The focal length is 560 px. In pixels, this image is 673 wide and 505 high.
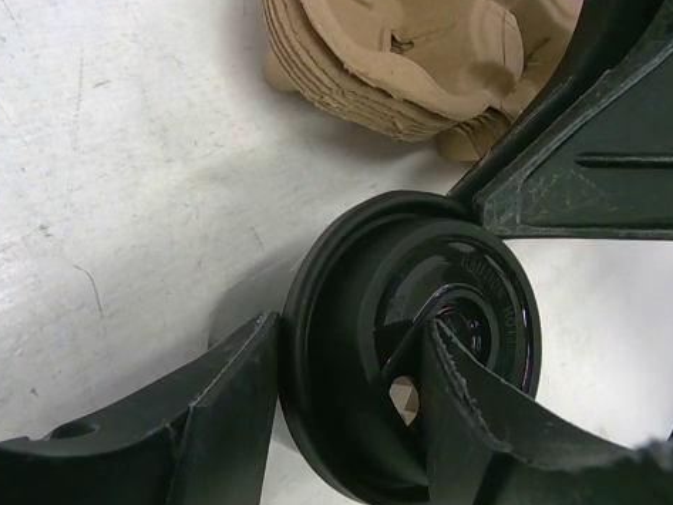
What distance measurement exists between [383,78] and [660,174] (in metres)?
0.096

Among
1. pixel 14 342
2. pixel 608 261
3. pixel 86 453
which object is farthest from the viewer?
pixel 608 261

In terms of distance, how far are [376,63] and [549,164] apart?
0.236 ft

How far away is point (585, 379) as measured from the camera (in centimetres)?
35.8

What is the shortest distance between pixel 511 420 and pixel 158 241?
16.7cm

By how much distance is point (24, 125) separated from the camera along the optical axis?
0.196 meters

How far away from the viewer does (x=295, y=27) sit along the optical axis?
0.193 m

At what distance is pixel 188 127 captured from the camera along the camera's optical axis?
0.228m

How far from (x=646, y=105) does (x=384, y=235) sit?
0.292 ft

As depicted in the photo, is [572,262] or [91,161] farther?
[572,262]

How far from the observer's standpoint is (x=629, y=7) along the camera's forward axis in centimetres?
18.2

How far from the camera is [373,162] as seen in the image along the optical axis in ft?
0.920

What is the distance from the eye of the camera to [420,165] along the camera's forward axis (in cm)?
29.9

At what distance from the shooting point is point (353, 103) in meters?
0.212

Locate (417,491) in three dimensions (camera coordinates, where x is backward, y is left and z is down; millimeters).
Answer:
(-147, -22, 64)

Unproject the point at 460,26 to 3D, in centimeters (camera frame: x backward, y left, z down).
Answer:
(-24.3, -5.4, -9.9)

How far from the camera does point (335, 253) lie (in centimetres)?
14.4

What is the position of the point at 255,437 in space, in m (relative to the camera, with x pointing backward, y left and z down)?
(-0.118, 0.017, 0.039)

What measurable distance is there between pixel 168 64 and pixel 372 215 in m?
0.127

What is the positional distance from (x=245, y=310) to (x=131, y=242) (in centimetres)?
5.2

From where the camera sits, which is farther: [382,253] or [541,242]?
[541,242]

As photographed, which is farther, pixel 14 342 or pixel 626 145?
pixel 14 342

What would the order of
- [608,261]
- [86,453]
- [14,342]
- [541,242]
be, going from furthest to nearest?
[608,261] > [541,242] > [14,342] > [86,453]
